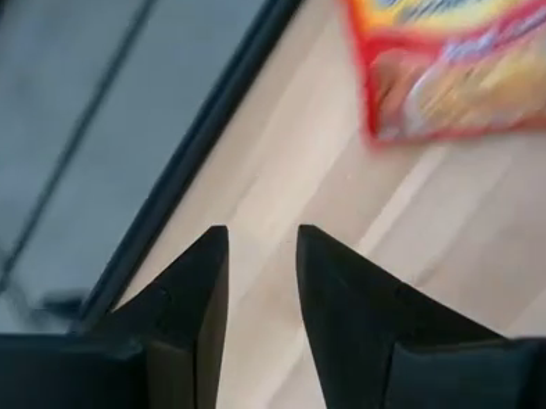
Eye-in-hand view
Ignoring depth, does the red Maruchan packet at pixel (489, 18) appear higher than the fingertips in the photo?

yes

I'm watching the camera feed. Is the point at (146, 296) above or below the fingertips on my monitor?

below

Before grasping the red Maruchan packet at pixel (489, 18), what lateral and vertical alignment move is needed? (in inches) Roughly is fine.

right: 5 inches / up: 2 inches

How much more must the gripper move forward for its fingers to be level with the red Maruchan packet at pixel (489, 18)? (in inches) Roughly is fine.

about 6 inches

